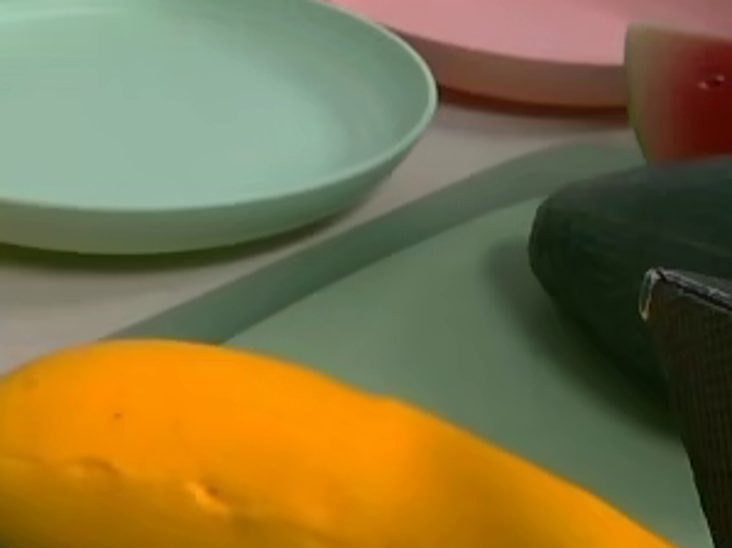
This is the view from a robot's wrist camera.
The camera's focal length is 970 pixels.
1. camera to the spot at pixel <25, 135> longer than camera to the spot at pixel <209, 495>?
Yes
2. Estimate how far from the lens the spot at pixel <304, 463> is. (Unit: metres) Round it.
0.14
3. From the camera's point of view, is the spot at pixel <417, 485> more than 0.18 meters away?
No
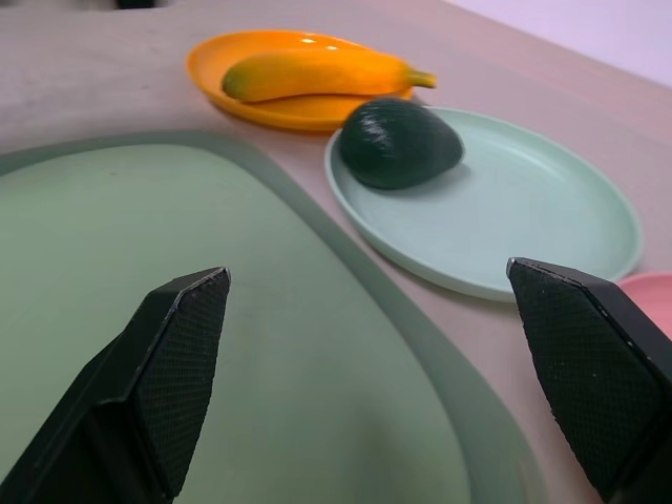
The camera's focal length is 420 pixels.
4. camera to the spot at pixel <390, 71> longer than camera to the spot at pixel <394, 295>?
Yes
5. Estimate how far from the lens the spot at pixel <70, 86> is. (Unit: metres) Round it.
0.34
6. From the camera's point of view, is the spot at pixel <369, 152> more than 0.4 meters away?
No
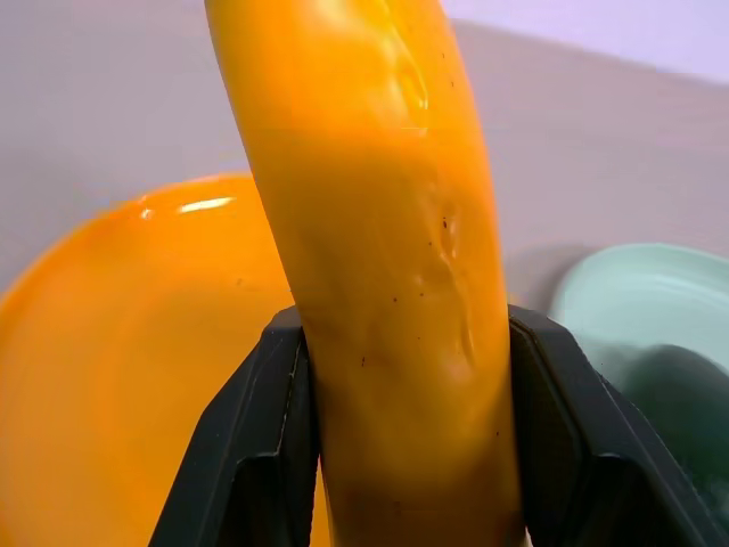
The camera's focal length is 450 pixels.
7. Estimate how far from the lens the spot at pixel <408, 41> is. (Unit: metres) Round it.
0.06
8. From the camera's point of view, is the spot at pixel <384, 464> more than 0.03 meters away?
Yes
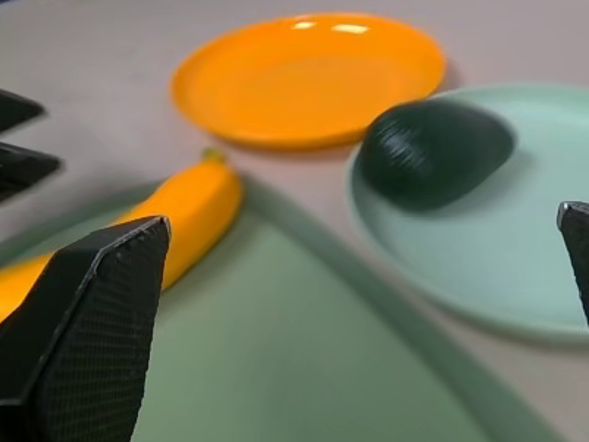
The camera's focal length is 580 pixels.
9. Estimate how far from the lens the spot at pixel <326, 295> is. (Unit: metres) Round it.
0.26
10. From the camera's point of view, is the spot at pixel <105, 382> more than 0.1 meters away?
No
